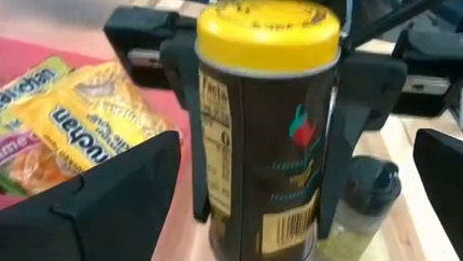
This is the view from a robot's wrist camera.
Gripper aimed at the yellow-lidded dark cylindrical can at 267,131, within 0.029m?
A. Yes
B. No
A.
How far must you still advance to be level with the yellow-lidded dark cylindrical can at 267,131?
0.6cm
